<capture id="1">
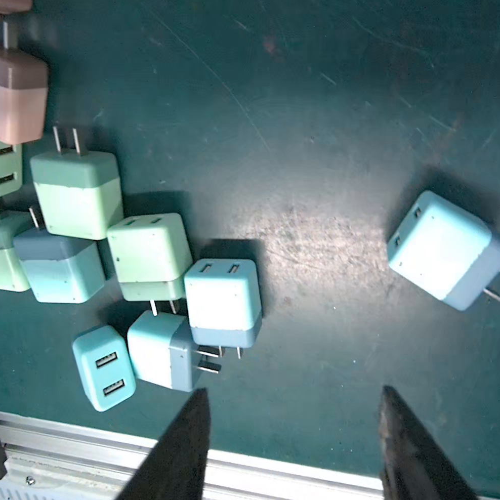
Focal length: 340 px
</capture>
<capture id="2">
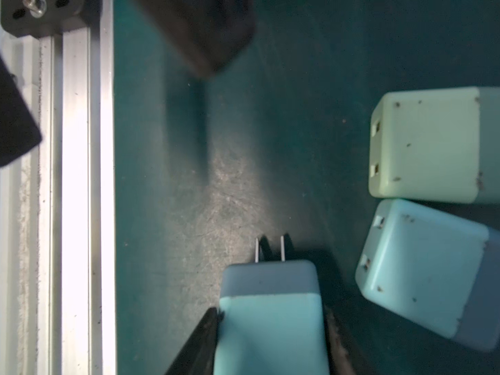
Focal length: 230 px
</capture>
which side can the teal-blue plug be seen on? right
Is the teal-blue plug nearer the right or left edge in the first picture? left
